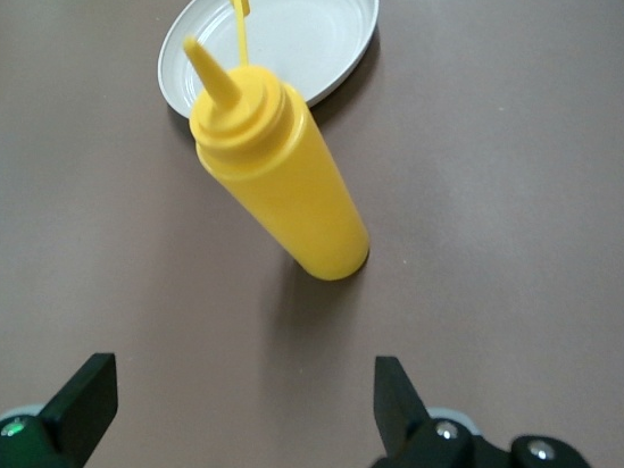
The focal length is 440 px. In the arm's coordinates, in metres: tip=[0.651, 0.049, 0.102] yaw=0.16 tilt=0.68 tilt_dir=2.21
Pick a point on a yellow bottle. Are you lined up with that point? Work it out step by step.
Yellow bottle: at (276, 176)
Going straight down, the gripper lands at: (323, 387)
Offset right in the image ≈ 0.020 m, after correcting for the viewing angle (in raw pixels, the point is left of the landing spot)
Offset up in the image ≈ 0.066 m
Image right, in the arm's axes = (cos(yaw), sin(yaw)) = (cos(0.16), sin(0.16)) = (0.987, 0.159)
Image up, in the arm's axes = (-sin(yaw), cos(yaw)) = (-0.159, 0.987)
Move = offset right × image right + offset up × image up = 0.020 × (0.987, 0.159) + 0.066 × (-0.159, 0.987) = (0.009, 0.068) m
Goal = tip + move = (0.651, 0.049) + (0.009, 0.068) = (0.660, 0.117) m
Distance to move = √(0.009² + 0.068²) = 0.069 m
Lined up (within 0.02 m)? 0.069 ≥ 0.02, so no
